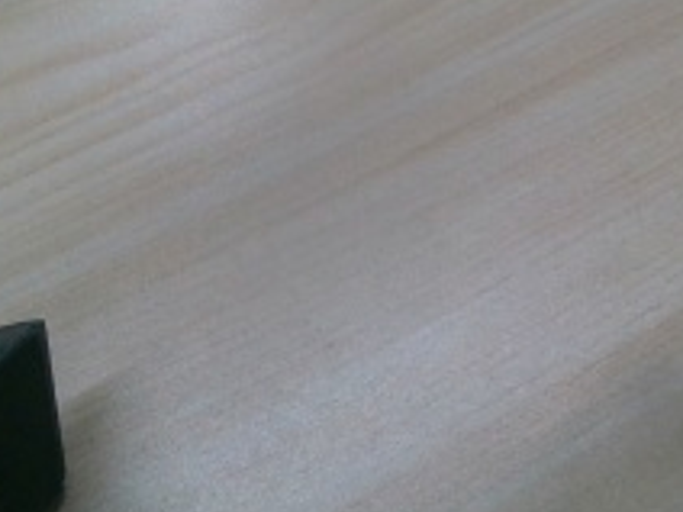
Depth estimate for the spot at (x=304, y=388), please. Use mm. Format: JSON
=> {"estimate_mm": 105}
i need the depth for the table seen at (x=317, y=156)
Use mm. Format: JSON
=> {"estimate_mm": 127}
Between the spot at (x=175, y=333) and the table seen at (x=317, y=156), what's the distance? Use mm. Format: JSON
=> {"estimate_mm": 41}
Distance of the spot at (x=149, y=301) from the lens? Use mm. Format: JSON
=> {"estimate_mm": 112}
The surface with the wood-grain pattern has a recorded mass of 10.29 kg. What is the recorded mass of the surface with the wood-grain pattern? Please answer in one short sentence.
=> The recorded mass of the surface is 10.29 kg.
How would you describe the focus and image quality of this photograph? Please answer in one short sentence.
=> The image is soft and somewhat blurry, with visible grain.
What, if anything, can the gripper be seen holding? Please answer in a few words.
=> Nothing visible.
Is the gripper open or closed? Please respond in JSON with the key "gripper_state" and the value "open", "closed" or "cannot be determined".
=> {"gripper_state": "cannot be determined"}
